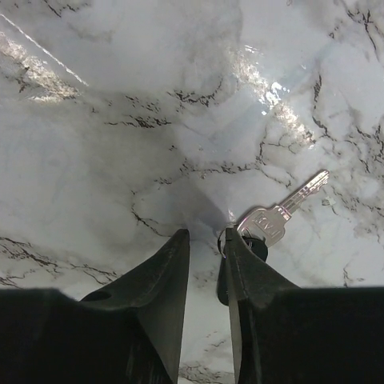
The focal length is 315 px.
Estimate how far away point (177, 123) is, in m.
0.127
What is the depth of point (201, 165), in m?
0.137
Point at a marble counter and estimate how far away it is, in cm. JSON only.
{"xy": [81, 120], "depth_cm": 12.0}
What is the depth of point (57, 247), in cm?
14.4
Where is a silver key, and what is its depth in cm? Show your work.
Position in the image: (281, 214)
Edge pixels: (251, 236), (328, 173)
Size in the image = √((328 − 251)² + (236 − 173)²) = 99 px
Real size ≈ 4.9 cm
Distance = focal length × real size / size in the image = 315 × 4.9 / 99 = 15.6 cm
